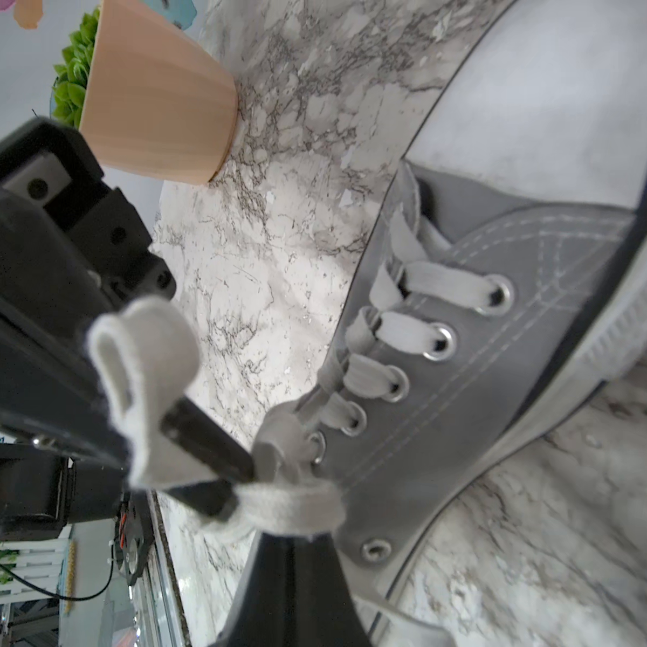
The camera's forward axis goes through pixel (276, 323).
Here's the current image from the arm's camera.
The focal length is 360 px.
Determine where the shoe lies with respect to the gripper's fingertips, reporting x, y, z in cm with camera axes x right, y down, z forward.
Answer: (5.9, -7.7, -1.6)
